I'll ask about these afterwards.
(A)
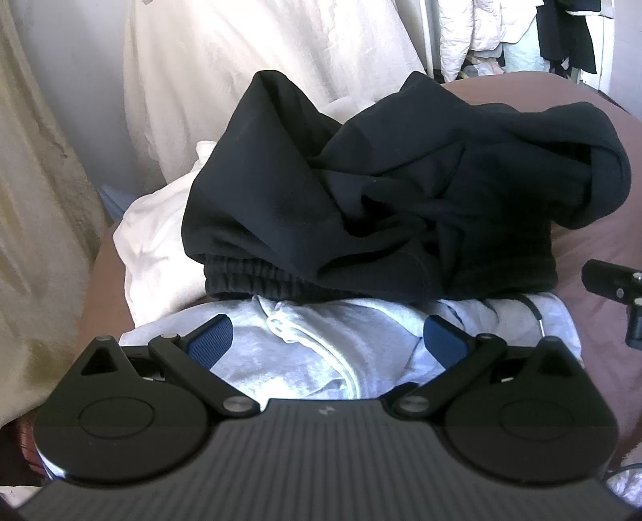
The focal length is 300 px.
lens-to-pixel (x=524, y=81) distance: 58.0cm
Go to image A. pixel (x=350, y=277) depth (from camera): 17.9cm
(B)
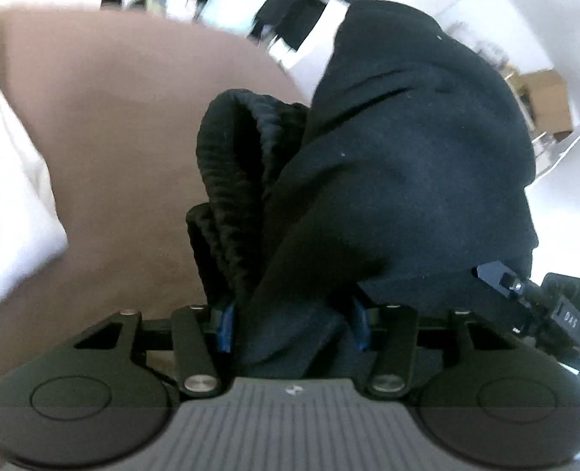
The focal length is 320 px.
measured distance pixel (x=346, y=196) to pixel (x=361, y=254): 2.3cm
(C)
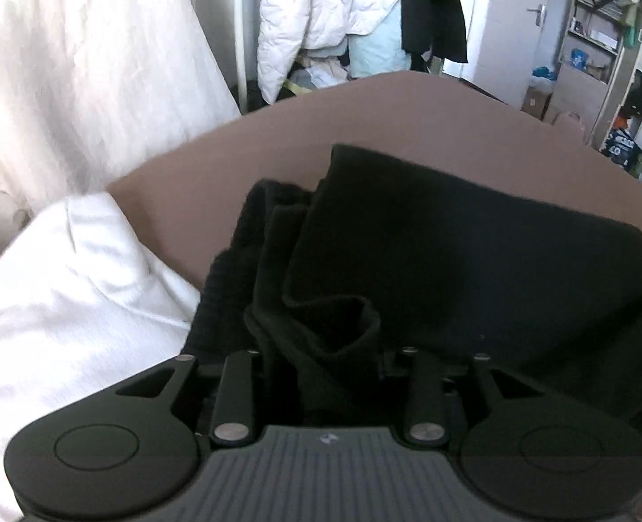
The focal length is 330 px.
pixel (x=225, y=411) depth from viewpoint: 6.9cm
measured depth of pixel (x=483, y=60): 230.9cm
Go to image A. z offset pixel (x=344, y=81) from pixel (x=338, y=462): 68.7cm
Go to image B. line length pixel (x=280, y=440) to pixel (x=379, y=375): 2.7cm
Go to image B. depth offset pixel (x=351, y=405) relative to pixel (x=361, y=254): -6.3cm
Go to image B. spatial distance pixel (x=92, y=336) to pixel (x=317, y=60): 314.9cm
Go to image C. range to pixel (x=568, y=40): 168.5cm
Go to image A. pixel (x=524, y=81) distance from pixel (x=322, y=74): 57.3cm
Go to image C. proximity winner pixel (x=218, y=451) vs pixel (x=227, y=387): pixel (x=218, y=451)
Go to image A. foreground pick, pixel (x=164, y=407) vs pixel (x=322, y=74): pixel (x=164, y=407)
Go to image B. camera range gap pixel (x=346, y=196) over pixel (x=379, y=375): 5.7cm
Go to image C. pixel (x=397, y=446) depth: 5.9cm
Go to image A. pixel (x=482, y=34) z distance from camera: 85.0cm
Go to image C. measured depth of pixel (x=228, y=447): 6.0cm
